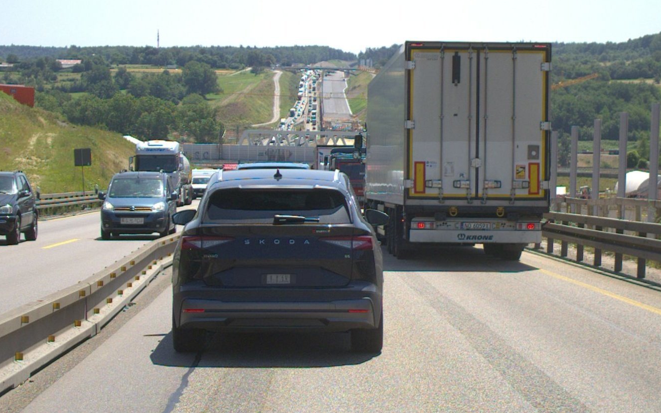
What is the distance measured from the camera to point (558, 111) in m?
29.9

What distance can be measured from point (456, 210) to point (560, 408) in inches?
727

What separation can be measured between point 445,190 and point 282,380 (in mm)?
17424

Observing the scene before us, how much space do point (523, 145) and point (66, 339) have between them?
17048mm

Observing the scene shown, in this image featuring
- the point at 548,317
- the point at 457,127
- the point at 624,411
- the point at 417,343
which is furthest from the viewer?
the point at 457,127

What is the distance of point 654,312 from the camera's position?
20152 mm

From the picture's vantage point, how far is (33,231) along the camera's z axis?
41245 millimetres

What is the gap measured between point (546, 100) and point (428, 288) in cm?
726

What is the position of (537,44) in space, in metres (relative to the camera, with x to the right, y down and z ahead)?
(3.62, -2.82, 30.10)

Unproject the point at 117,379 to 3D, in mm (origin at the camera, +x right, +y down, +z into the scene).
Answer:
(-1618, 1310, 13053)

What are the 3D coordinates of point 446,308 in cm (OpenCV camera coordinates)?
(136, 121, 2032)

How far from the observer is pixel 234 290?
45.2ft

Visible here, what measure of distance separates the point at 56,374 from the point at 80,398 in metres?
1.50

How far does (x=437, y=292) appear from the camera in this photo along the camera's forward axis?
2329 cm

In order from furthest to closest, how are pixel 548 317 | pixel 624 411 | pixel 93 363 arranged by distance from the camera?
pixel 548 317, pixel 93 363, pixel 624 411

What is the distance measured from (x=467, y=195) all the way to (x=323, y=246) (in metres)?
16.6

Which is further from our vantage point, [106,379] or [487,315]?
[487,315]

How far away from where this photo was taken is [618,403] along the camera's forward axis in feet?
39.2

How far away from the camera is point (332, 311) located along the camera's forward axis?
44.8 feet

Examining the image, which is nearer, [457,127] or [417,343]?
[417,343]

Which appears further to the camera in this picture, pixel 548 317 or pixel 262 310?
pixel 548 317

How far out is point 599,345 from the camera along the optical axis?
16209 millimetres

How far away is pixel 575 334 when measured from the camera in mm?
17377
